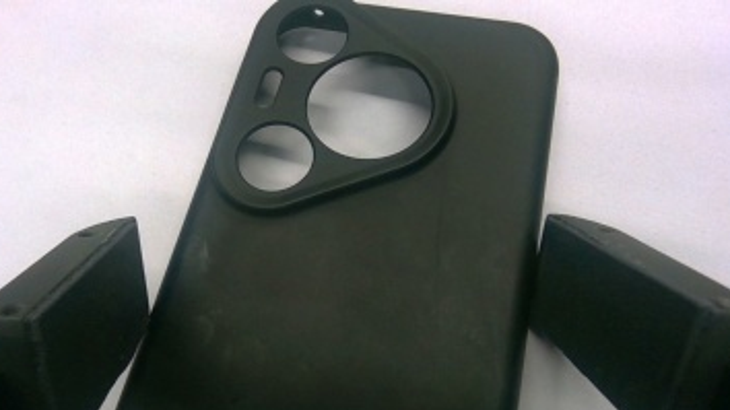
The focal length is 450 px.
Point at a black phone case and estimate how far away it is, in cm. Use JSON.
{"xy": [324, 380], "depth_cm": 8.7}
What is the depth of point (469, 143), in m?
0.101
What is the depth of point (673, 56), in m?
0.114
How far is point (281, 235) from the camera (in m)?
0.098
